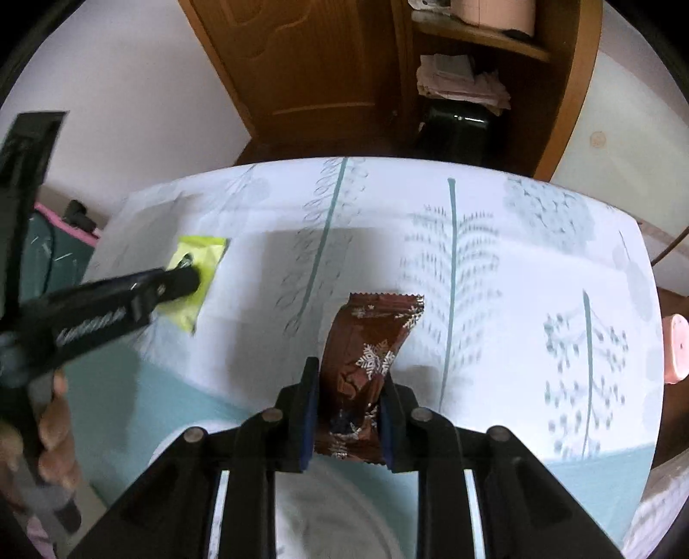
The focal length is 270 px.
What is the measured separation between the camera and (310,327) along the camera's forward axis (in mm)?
147

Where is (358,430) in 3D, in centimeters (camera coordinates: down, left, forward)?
(4.9, -0.5, 8.8)

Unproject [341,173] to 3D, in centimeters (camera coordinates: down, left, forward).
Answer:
(-9.4, 0.3, 18.7)

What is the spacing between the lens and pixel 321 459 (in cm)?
11.9

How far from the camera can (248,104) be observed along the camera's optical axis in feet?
3.391

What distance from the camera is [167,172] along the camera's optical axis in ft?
2.595

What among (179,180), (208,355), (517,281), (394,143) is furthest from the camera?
(394,143)

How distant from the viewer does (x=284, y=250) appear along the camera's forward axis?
17.0 cm

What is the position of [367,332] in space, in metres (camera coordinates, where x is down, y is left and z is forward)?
(0.013, -0.008, 0.097)

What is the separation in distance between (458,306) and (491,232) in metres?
0.057

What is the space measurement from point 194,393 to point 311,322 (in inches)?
3.71

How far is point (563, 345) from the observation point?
0.112 metres

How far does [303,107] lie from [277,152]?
27.4cm

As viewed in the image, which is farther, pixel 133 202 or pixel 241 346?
pixel 133 202

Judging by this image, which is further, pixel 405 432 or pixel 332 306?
pixel 332 306

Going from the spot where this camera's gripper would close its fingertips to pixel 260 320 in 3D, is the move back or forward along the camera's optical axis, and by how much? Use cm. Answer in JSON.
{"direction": "forward", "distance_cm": 2.5}

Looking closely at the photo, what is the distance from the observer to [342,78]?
865 millimetres

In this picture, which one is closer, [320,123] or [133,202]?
[133,202]

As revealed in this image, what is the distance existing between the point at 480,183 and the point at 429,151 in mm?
778

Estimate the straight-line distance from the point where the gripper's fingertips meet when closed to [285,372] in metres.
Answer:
0.036

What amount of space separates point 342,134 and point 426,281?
131.6 cm

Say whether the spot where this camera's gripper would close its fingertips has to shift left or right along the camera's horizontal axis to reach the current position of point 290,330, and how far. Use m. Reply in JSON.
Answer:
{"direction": "left", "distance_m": 0.032}

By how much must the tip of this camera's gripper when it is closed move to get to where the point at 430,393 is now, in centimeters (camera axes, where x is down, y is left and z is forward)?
(1.3, -4.2, -0.8)

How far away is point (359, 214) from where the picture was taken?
0.553 feet

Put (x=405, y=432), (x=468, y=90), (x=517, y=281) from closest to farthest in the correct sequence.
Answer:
(x=405, y=432) < (x=517, y=281) < (x=468, y=90)

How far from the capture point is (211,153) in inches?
39.33

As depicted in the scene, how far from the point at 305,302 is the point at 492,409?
120 mm
